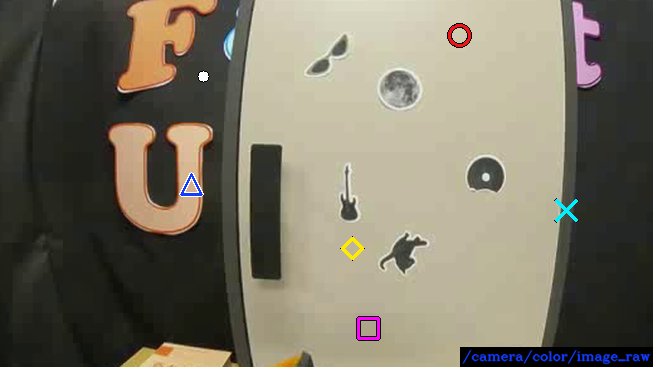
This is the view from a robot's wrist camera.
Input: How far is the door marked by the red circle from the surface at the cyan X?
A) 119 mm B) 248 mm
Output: B
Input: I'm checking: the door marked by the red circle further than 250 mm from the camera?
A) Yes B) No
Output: A
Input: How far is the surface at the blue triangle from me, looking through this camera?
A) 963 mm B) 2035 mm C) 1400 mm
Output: A
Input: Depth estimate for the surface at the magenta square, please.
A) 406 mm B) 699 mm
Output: A
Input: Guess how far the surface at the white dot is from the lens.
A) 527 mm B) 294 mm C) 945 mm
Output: C
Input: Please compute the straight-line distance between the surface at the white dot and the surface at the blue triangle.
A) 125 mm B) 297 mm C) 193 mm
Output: B
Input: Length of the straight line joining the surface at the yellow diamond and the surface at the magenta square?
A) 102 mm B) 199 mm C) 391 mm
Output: A
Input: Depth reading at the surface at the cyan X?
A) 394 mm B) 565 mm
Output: A
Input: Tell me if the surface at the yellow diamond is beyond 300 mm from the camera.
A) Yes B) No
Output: A
